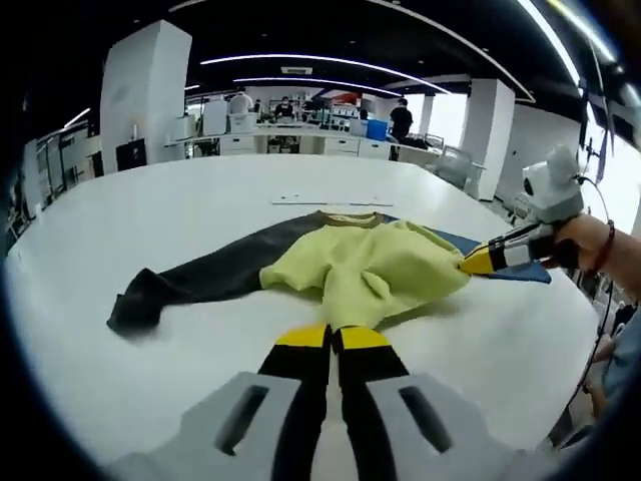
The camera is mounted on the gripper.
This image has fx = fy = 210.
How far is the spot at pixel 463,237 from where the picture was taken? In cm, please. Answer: 39.7 centimeters
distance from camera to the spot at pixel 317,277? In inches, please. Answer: 9.7 inches
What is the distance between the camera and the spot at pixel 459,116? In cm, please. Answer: 375.2 centimeters
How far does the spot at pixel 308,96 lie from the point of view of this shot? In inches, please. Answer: 207.2 inches
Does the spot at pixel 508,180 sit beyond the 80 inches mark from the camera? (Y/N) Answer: Y
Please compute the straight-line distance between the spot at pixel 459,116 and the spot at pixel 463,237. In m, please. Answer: 5.208 meters
